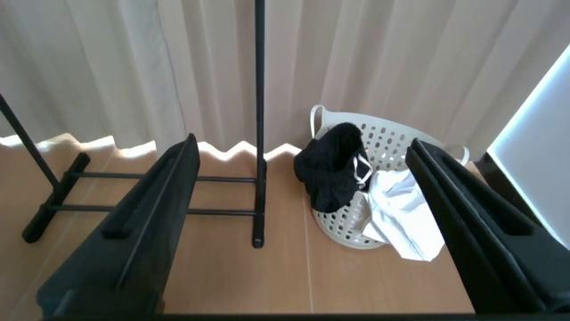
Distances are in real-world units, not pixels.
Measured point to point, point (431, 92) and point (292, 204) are 69.3 centimeters apart.
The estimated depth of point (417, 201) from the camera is 72.9 centimeters.
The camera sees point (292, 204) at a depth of 114.6 centimeters.
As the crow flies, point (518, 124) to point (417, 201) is 79.2 centimeters.
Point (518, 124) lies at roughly 116.6 centimeters from the camera.
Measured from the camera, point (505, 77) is 106.8 centimeters away.
